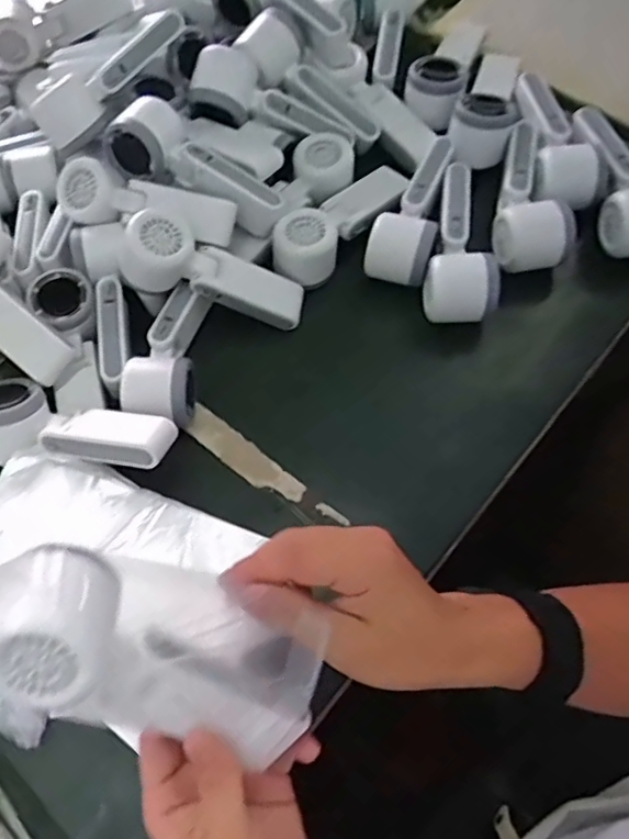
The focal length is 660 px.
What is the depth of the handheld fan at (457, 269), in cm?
60.3
